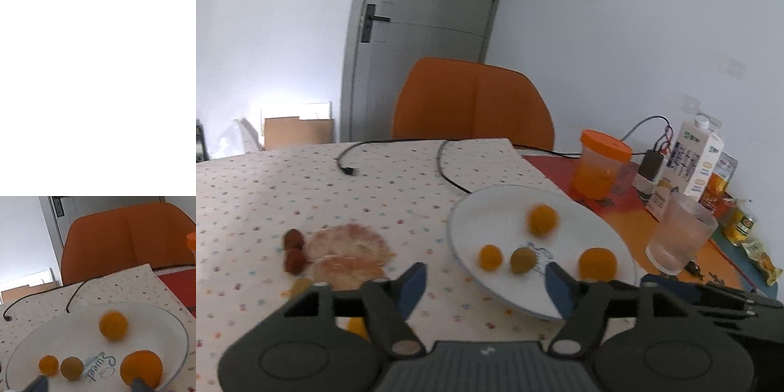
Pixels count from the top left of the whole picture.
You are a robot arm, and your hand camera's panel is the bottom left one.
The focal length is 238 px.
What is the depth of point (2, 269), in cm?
173.6
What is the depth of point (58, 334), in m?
0.330
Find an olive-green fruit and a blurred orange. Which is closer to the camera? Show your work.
Olive-green fruit: pixel (71, 368), depth ≈ 26.0 cm
Blurred orange: pixel (113, 325), depth ≈ 30.2 cm
Comparison: 26.0 < 30.2
Answer: olive-green fruit
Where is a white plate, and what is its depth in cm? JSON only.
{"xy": [171, 324], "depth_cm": 26.6}
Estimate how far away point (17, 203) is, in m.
1.516
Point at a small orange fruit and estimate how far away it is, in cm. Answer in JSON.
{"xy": [48, 364], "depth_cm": 27.9}
